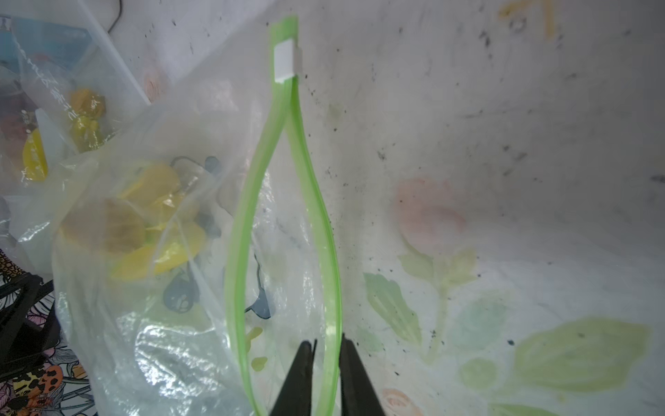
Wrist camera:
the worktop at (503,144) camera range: 10 centimetres
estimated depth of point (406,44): 11 centimetres
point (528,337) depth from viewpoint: 12 centimetres
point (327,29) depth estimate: 13 centimetres
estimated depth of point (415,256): 14 centimetres
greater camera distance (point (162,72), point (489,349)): point (162,72)
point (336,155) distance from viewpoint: 15 centimetres
